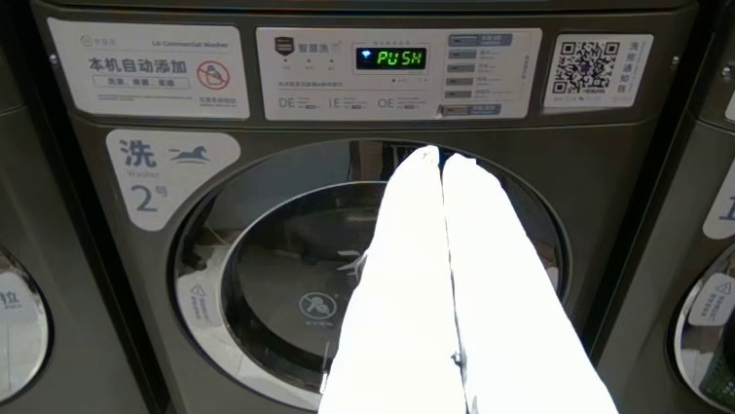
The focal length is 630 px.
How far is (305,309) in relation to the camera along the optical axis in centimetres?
91.0

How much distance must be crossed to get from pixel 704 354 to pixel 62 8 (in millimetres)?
944

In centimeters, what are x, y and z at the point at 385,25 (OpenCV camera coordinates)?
(1.9, -17.4, 61.4)

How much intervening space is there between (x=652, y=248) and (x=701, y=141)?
17.7 cm

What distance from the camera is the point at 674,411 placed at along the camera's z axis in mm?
1039

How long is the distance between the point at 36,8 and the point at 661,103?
66.0 centimetres

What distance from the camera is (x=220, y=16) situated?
1.996ft

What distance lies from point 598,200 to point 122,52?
1.861 ft

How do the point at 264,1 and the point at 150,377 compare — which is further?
the point at 150,377

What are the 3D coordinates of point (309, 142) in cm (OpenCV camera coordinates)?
(-6.3, -7.1, 70.3)

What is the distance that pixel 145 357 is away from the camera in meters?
1.093

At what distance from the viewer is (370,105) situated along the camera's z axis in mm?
672

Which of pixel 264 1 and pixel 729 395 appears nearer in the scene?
pixel 264 1

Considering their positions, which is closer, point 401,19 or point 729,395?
point 401,19

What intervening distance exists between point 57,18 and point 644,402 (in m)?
0.994

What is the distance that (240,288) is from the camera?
2.930 ft

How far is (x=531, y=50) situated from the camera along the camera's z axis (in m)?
0.640

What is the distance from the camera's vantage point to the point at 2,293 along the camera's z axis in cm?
87.3

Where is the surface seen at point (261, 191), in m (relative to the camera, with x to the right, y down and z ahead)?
(-0.124, -0.019, 0.759)

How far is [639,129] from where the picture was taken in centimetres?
72.0

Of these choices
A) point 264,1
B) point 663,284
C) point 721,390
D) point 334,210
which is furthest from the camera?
point 721,390

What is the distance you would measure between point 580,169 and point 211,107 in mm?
426

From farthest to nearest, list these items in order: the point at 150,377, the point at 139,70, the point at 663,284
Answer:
the point at 150,377 → the point at 663,284 → the point at 139,70
